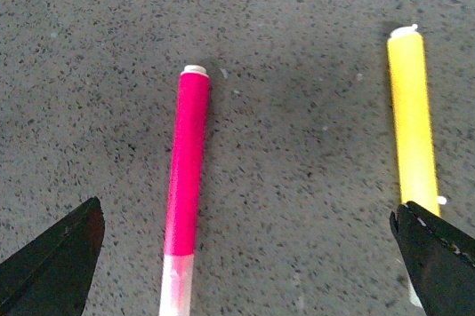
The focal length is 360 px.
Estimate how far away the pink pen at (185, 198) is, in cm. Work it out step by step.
True size ≈ 1.5 cm
Opposite edges: (168, 197), (199, 200)
Size in pixels = √((199 − 168)² + (200 − 197)²) = 31 px
Distance from the camera = focal length × true size ÷ size in pixels = 360 × 1.5 ÷ 31 = 17.4 cm
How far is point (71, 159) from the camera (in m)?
0.200
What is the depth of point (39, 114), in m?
0.206
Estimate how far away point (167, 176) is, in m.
0.189
